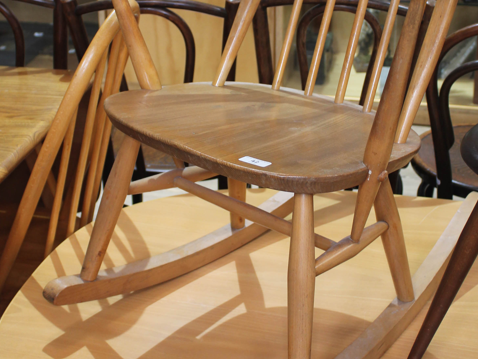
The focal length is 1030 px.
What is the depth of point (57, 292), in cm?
141.6
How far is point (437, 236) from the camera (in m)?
1.638
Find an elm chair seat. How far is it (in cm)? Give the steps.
Position in the image: (256, 133)
Edges: (107, 109), (410, 158)
Apparent span = √((410 - 107)² + (158 - 109)²) = 307 px
Actual span ≈ 42.7 cm
Depth = focal length × actual span / apparent span = 1030 × 42.7 / 307 = 143.3 cm
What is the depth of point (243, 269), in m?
1.566
